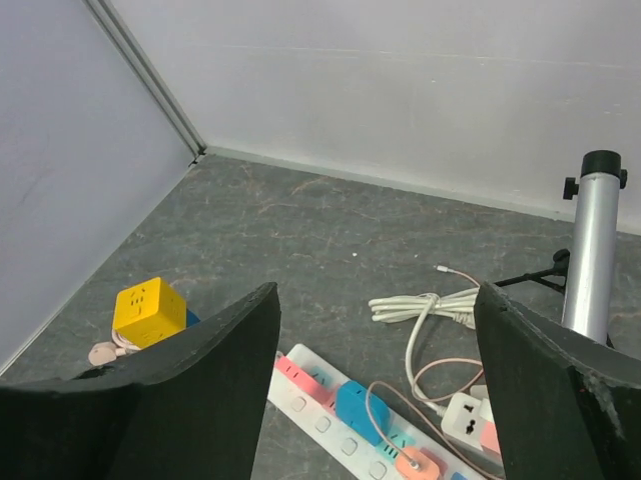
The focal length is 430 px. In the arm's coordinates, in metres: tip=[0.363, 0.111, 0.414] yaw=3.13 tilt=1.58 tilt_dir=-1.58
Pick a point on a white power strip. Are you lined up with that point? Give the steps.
White power strip: at (367, 460)
Where the gripper would land if lowered straight down: below the image
Gap right in the image ~ -0.092 m
Gap up in the image ~ 0.034 m
Image right, in the arm's axes = (cos(yaw), sin(yaw)) = (cos(3.13), sin(3.13)) = (-1.000, 0.012)
Image up, in the arm's axes = (-sin(yaw), cos(yaw)) = (-0.012, -1.000)
Move = gap right * image right + gap up * image up = -0.092 * (-1.000, 0.012) + 0.034 * (-0.012, -1.000) = (0.092, -0.035) m
Goal = tip + move = (0.363, 0.111) + (0.092, -0.035) = (0.455, 0.076) m
Distance to move = sqrt(0.092**2 + (-0.035)**2) = 0.098 m
Lined up (within 0.02 m)? 0.098 >= 0.02, so no
